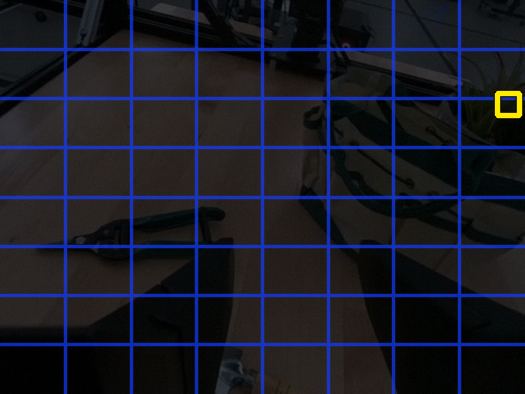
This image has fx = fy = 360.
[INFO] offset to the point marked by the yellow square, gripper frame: right by 22 cm, then up by 2 cm, then forward by 25 cm
